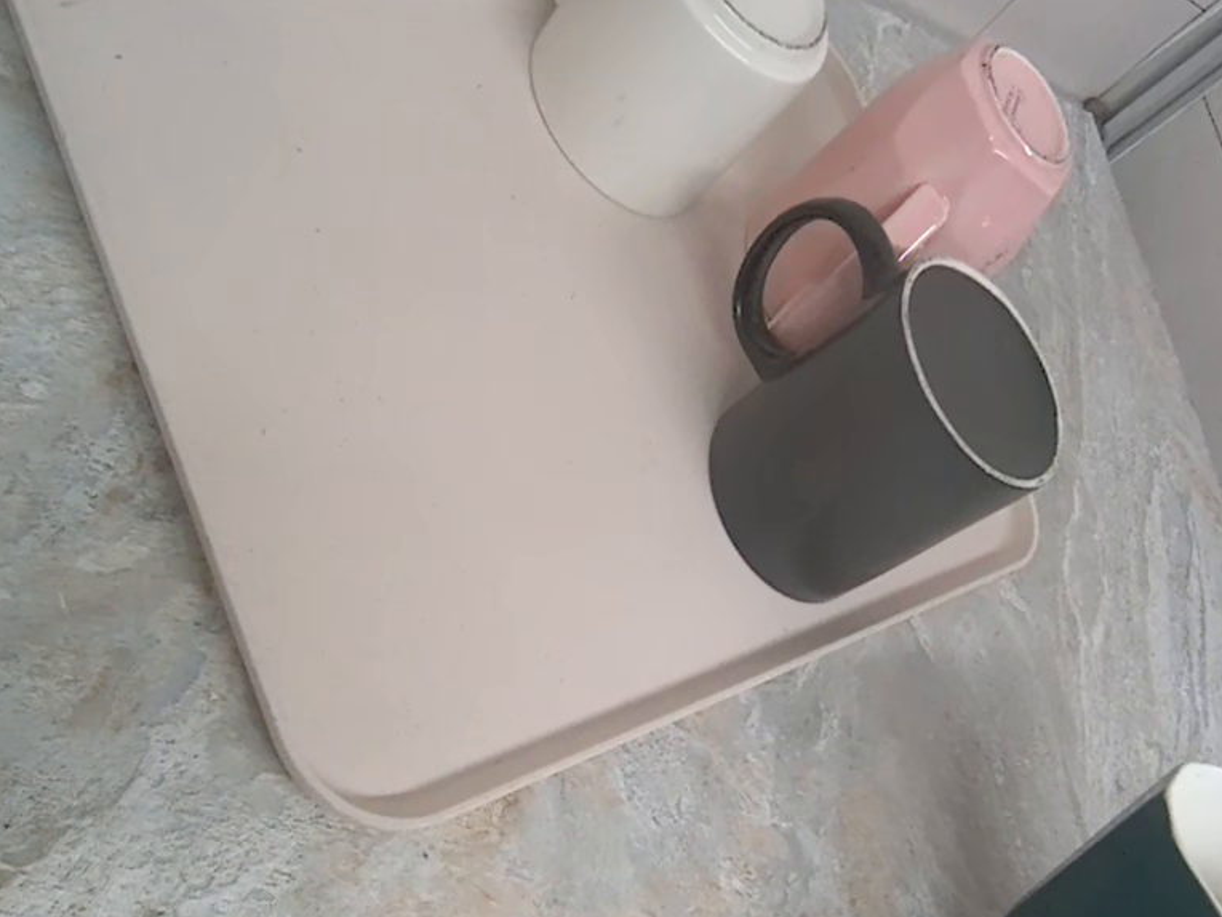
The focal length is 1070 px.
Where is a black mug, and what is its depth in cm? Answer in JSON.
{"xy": [896, 429], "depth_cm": 33.6}
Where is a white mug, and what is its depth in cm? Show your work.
Location: (682, 42)
Edge pixels: (541, 28), (824, 22)
Size in the image = √((824 - 541)² + (28 - 22)²) = 283 px
Actual size ≈ 10.2 cm
Depth = focal length · actual size / size in the image = 1070 · 10.2 / 283 = 38.6 cm
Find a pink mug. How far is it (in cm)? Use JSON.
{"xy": [949, 156], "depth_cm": 38.1}
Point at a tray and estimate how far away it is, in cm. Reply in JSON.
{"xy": [437, 356], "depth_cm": 34.1}
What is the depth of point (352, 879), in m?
0.28
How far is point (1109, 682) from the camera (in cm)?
52.3
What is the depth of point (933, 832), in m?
0.41
